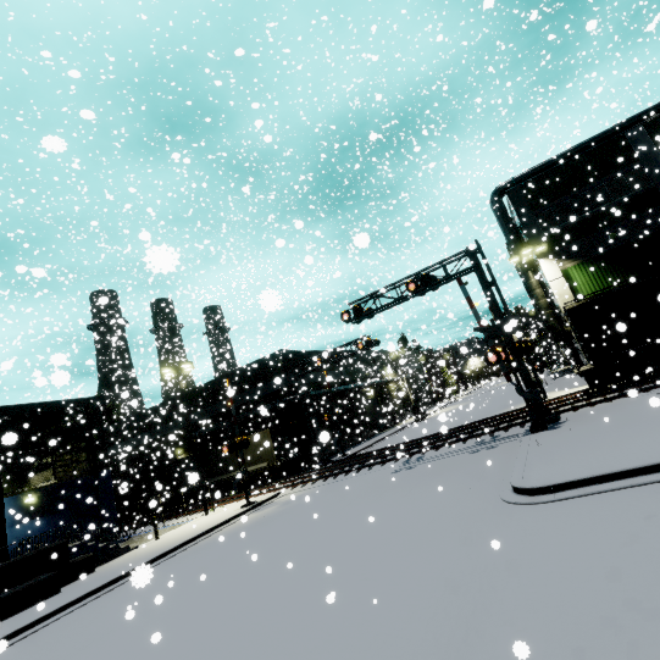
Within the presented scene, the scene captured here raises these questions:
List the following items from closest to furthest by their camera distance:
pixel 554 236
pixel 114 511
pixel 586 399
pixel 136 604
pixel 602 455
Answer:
pixel 602 455
pixel 136 604
pixel 586 399
pixel 554 236
pixel 114 511

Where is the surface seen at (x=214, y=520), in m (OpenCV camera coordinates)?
(-6.42, 10.59, 22.74)

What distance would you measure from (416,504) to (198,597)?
682cm

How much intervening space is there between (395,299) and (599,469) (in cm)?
1294

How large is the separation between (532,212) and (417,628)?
28152 mm

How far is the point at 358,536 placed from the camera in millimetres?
11723

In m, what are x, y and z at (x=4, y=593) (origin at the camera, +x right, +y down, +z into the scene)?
(-12.33, 9.97, 15.95)

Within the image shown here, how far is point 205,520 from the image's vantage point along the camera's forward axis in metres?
23.9

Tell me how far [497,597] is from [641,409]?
12.0 metres

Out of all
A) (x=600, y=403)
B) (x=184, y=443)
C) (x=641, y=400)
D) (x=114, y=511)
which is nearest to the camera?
(x=641, y=400)

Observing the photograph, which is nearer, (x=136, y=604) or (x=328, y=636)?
(x=328, y=636)

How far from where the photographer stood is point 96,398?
32269 mm

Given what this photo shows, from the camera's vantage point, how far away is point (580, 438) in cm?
1292

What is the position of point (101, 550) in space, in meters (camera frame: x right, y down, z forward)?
(-11.32, 10.96, 20.61)

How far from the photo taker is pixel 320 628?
7164 millimetres

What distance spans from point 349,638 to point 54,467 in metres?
30.5

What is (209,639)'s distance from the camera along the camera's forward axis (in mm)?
8335

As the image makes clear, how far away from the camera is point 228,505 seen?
27.2m

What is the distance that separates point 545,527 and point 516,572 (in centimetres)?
177

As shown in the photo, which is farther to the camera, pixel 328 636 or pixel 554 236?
pixel 554 236

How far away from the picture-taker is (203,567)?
1424 cm

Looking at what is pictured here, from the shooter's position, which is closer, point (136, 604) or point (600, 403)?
point (136, 604)

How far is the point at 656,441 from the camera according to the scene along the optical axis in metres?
9.97
